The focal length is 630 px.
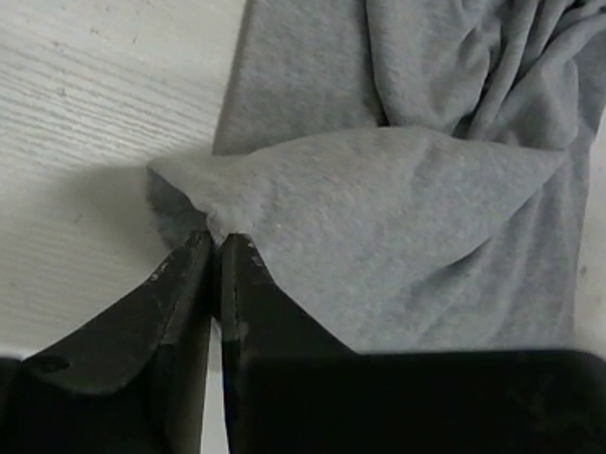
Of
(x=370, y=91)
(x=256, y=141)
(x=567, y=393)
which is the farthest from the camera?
(x=370, y=91)

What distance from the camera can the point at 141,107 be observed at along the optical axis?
0.23 meters

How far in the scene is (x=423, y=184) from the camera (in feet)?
0.97

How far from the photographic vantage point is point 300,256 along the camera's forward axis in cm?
25.0

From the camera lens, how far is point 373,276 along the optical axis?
0.29 meters

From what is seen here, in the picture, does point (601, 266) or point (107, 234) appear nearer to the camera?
point (107, 234)

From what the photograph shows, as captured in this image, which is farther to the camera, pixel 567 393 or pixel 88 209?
pixel 88 209

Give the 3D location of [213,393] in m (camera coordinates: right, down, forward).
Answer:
(-0.037, 0.068, 0.263)

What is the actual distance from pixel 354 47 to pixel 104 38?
0.429ft

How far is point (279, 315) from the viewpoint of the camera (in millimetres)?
95

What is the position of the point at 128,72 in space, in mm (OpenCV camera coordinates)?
(-66, -58, 229)

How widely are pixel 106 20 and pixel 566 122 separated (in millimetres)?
274

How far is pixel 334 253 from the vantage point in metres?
0.26

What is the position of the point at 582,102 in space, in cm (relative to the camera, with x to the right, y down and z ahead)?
(18.6, -8.4, 43.7)

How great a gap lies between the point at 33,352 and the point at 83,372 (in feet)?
0.52

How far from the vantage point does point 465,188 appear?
1.041 feet

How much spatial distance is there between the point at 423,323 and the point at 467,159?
87 millimetres

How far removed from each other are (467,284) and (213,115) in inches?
7.17

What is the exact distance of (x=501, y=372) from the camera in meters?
0.04

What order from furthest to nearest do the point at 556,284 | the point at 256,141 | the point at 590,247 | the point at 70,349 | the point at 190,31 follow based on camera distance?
the point at 590,247
the point at 556,284
the point at 256,141
the point at 190,31
the point at 70,349

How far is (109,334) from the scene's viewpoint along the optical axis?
8.5 cm

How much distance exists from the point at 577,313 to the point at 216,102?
0.33 metres

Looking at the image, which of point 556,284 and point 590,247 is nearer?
point 556,284
